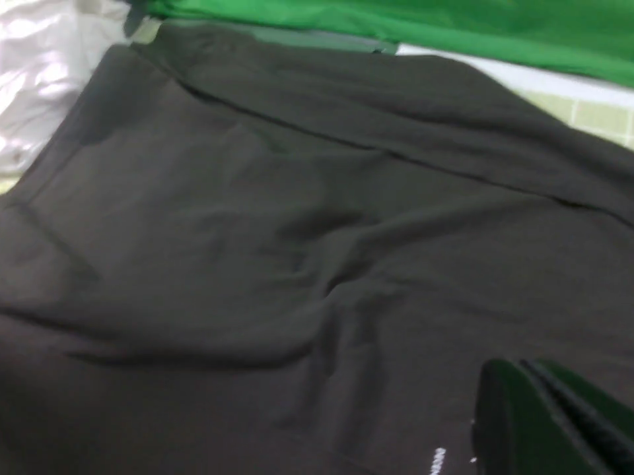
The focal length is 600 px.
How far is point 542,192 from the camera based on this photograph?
498 millimetres

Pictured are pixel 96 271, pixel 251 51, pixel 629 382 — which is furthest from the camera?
pixel 251 51

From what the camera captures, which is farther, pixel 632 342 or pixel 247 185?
pixel 247 185

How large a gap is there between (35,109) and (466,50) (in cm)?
43.3

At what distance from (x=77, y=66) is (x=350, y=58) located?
0.273 m

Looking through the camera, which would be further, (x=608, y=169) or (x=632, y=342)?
(x=608, y=169)

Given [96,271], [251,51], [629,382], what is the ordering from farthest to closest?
[251,51] > [96,271] > [629,382]

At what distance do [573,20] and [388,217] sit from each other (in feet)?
0.912

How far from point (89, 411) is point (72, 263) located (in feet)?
0.437

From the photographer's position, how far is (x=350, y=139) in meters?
0.550

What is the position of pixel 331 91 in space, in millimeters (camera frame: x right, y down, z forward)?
(15, -144, 595)

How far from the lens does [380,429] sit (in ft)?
1.262

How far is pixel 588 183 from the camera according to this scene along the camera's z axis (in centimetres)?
50.0

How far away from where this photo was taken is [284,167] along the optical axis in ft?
1.746

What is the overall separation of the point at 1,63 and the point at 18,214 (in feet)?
0.488

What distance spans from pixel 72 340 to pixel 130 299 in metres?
0.050

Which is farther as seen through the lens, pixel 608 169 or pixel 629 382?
pixel 608 169

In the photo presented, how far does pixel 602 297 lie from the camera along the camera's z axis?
438 millimetres

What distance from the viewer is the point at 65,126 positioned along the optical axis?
585 millimetres

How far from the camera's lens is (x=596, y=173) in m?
0.503

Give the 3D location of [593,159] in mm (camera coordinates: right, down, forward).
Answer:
(228, -64, 504)

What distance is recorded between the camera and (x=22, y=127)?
1.874 feet

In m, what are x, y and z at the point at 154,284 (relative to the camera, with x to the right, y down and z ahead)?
(-0.128, 0.037, 0.466)
